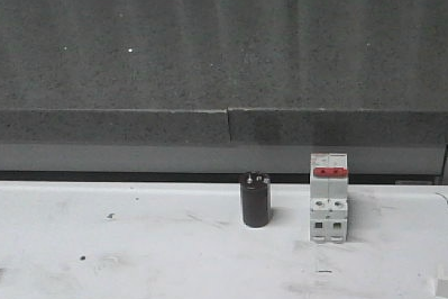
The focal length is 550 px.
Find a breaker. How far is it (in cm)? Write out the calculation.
Position in the image: (327, 177)
Opposite edges: (328, 153), (328, 241)
Apparent size = 241 - 153 = 88 px
Physical size ≈ 8.6 cm
Depth = focal length · physical size / apparent size = 550 · 8.6 / 88 = 53.8 cm
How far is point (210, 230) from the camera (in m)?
0.57
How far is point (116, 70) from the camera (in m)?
0.65
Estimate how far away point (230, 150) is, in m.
0.61
